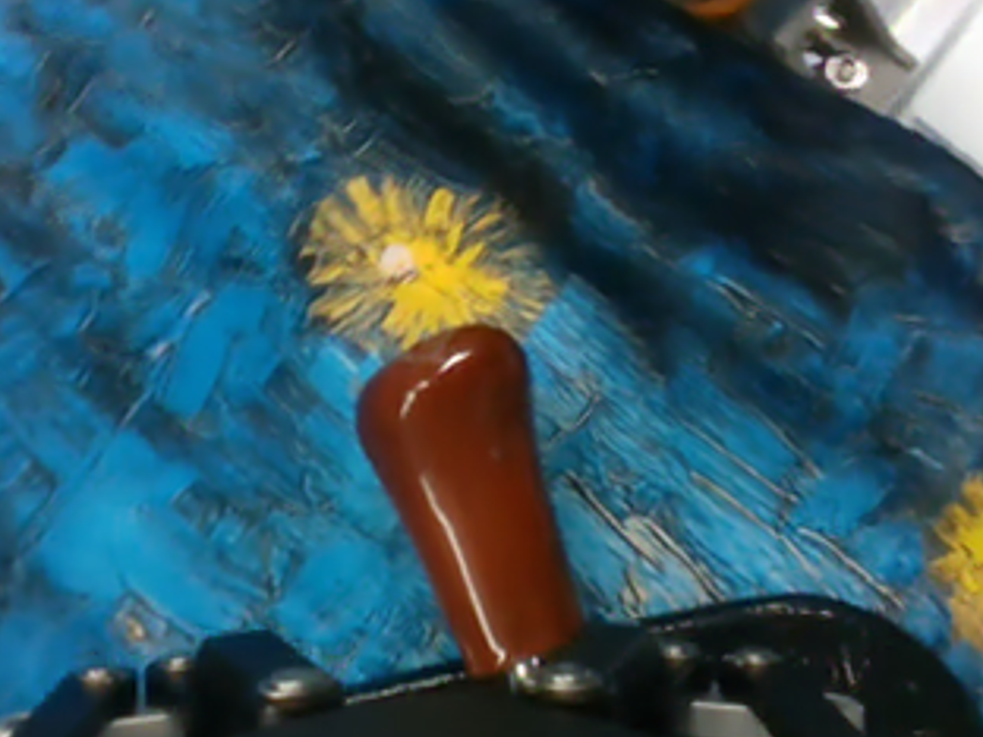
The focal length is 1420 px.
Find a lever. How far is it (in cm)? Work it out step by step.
Pixel: (442, 407)
Endpoints: (407, 525), (541, 480)
Apparent span = sqrt((541 - 407)^2 + (525 - 480)^2) = 141 px
Actual span: about 3.1 cm
Depth = focal length * actual span / apparent span = 1420 * 3.1 / 141 = 31.2 cm
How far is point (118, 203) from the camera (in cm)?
35.8
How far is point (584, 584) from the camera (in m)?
0.353
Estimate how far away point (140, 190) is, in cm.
35.8
